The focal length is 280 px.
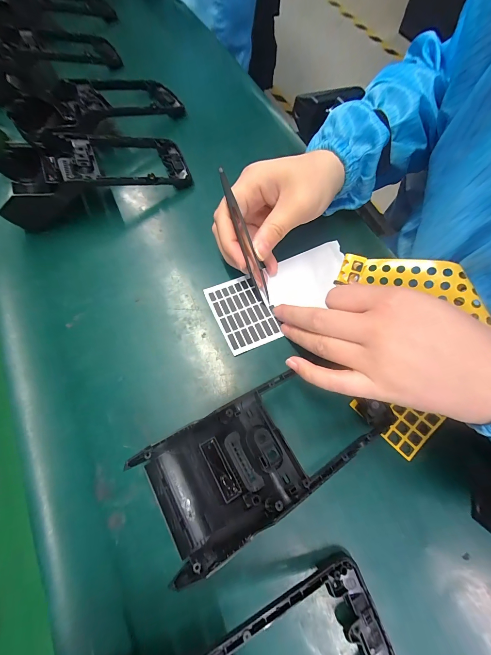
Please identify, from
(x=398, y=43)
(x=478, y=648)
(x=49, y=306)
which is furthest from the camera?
(x=398, y=43)

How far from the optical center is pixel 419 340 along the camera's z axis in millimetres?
169

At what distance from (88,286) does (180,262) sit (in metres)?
0.09

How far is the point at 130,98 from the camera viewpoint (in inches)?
13.60

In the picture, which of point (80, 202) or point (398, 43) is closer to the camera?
point (80, 202)

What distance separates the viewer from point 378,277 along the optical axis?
229 mm

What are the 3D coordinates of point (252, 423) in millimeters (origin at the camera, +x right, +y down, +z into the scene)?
(4, 65, 188)

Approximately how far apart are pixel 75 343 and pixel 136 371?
6.0 centimetres

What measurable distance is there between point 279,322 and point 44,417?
20.3cm

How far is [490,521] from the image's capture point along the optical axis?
0.15m

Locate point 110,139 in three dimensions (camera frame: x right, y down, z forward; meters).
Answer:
(-0.143, -0.201, 0.295)

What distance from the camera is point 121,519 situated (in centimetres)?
19.4

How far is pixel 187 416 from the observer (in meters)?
0.22

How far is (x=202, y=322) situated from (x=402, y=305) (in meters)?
0.16

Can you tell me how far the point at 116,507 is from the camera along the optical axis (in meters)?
0.20

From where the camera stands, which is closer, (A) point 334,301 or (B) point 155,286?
(A) point 334,301

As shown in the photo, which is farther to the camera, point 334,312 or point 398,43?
point 398,43

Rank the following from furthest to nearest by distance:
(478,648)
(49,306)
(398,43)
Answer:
(398,43)
(49,306)
(478,648)

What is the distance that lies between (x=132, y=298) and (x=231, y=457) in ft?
0.55

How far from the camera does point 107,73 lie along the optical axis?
38.3 cm

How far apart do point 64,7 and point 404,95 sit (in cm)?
49.1

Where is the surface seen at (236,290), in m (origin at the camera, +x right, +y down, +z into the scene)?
(-0.008, -0.034, 0.261)

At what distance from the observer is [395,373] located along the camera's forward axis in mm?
174
